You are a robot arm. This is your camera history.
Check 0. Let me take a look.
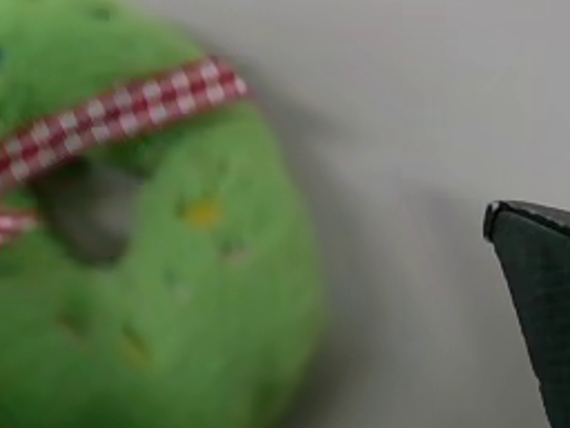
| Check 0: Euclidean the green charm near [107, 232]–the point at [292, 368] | 1.2 inches |
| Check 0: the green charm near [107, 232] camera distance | 4.6 inches |
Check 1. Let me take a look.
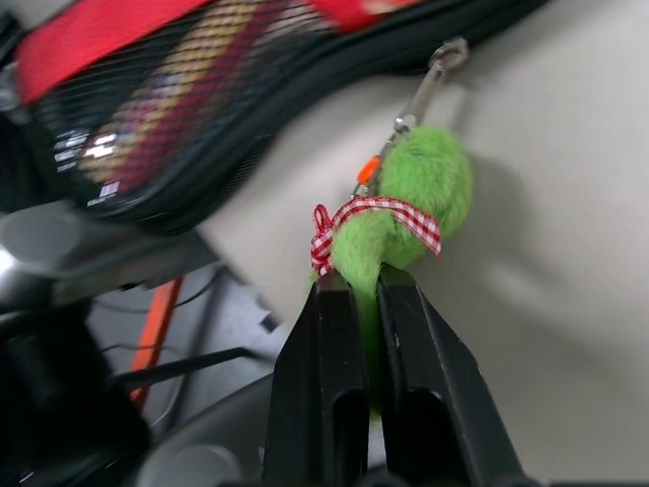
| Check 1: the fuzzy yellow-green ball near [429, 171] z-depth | 3.8 inches |
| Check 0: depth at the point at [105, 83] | 4.2 inches |
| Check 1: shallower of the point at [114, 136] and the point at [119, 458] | the point at [114, 136] |
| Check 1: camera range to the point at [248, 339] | 40.0 inches |
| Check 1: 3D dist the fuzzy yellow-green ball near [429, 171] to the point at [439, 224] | 0.5 inches |
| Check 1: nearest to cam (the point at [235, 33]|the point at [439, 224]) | the point at [439, 224] |
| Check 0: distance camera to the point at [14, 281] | 4.2 inches |
